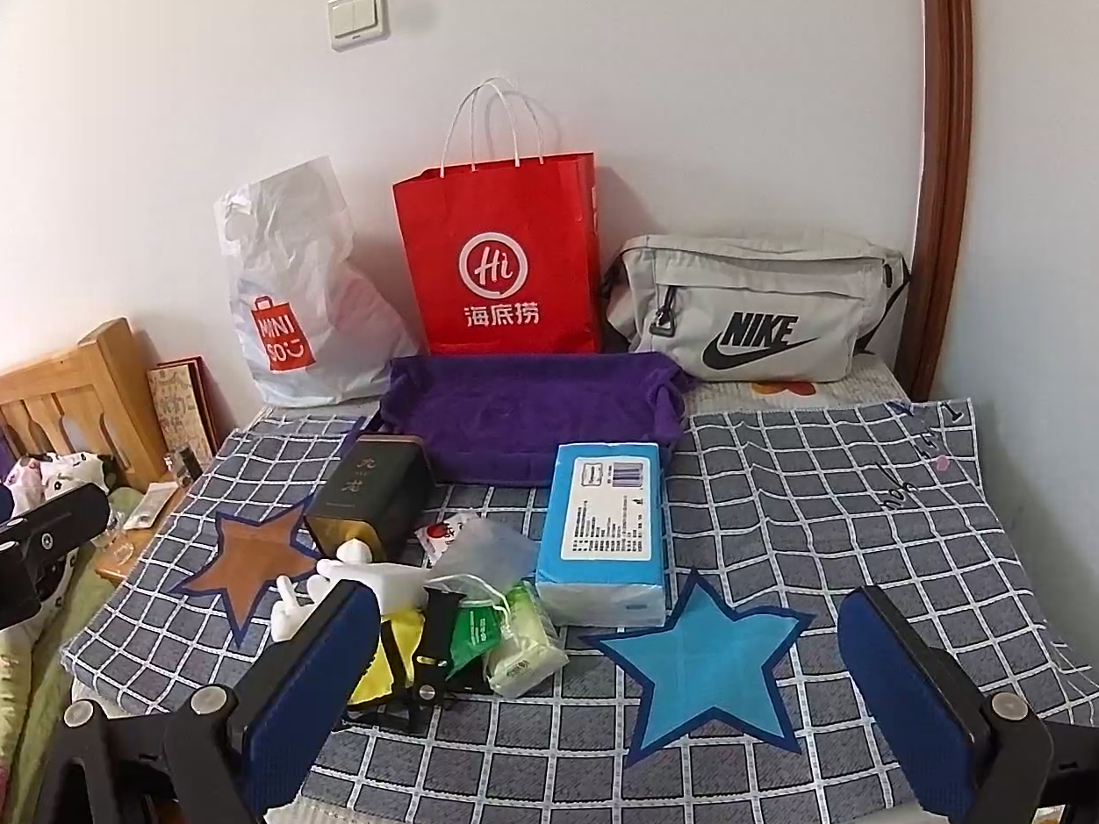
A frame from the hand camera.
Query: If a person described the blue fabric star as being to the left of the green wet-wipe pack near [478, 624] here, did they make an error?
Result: yes
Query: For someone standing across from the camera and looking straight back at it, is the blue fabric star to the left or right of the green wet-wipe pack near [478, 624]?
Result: left
